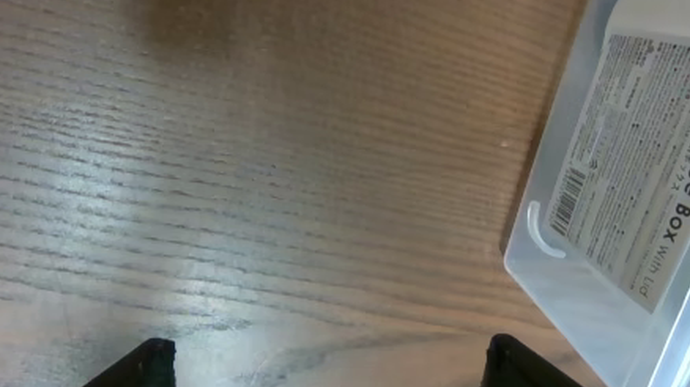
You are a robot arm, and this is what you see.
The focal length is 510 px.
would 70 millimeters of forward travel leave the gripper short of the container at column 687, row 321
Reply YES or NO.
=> NO
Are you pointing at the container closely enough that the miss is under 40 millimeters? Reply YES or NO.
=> NO
